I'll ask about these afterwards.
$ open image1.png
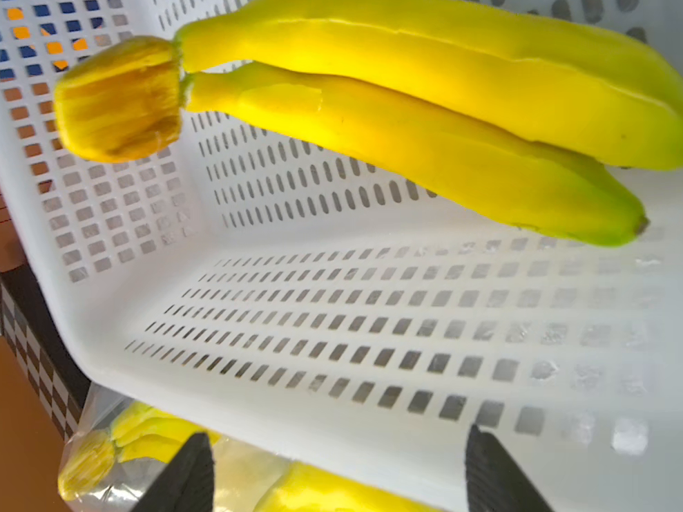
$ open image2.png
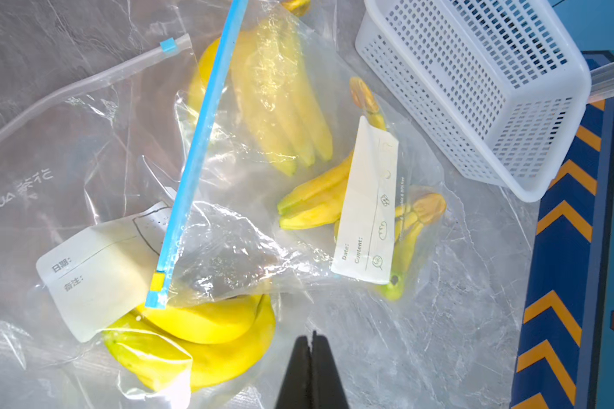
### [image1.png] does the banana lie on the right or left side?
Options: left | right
right

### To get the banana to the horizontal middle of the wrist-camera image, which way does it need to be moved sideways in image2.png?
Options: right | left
right

